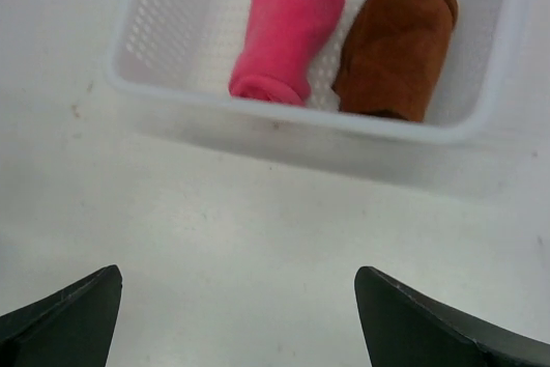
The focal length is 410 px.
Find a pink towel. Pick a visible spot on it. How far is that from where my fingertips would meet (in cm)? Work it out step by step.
Where the fingertips would meet: at (237, 276), depth ≈ 14.9 cm
Pink towel: at (296, 5), depth ≈ 38.4 cm
Forward = object depth − fingertip depth = 38.4 − 14.9 = 23.5 cm
Right of the fingertips ≈ 5.4 cm
Down from the fingertips ≈ -22.8 cm
Straight-line distance = √(forward² + right² + down²) = √(23.5² + 5.4² + (-22.8)²) = 33.2 cm
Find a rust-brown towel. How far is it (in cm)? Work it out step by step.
Location: (397, 41)
Edge pixels: (351, 29), (446, 56)
Size in pixels = √((446 − 351)² + (56 − 29)²) = 99 px
Physical size ≈ 9.4 cm
Distance from the camera = focal length × physical size ÷ size in pixels = 410 × 9.4 ÷ 99 = 38.9 cm
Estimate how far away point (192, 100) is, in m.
0.363
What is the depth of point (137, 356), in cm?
44.1
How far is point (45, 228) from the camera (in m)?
0.502
